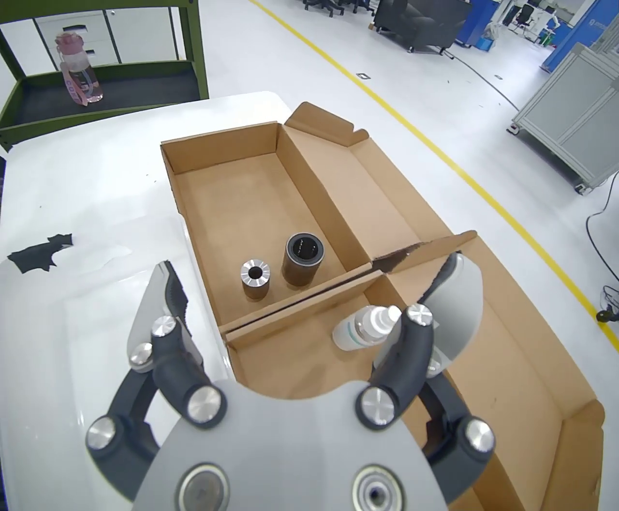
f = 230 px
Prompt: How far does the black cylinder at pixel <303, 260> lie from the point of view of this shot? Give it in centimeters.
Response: It's roughly 28.7 cm from the lens.

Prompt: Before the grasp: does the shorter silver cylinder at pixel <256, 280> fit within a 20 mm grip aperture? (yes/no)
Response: no

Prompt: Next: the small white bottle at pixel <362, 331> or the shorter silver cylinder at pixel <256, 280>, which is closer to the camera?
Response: The nearer one is the small white bottle.

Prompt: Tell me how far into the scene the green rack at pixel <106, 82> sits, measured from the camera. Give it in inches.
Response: About 33.0 in.

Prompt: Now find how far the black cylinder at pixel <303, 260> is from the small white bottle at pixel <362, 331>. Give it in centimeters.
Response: Around 10.6 cm.

